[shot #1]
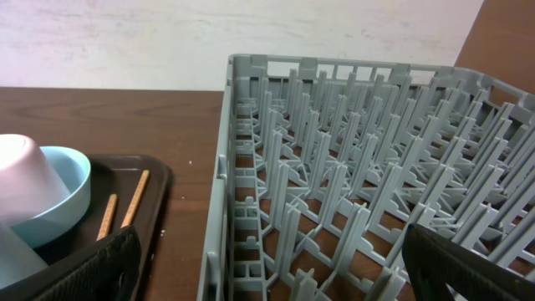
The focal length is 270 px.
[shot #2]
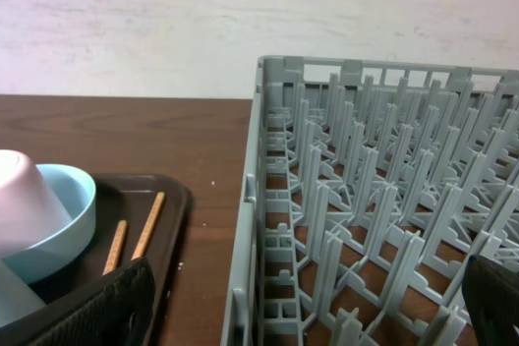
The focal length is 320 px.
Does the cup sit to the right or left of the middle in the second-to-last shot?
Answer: Left.
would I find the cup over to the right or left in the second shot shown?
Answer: Left.
